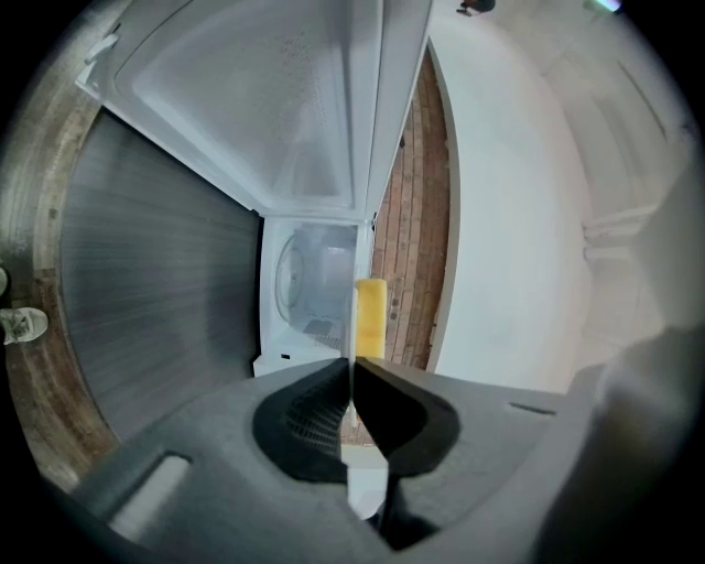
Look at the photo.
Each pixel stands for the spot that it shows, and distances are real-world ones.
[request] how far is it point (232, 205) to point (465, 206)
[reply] 85.9 cm
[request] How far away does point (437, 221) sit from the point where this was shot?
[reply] 78.7 cm
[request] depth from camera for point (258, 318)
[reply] 36.4 cm
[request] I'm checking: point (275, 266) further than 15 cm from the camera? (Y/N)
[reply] Y
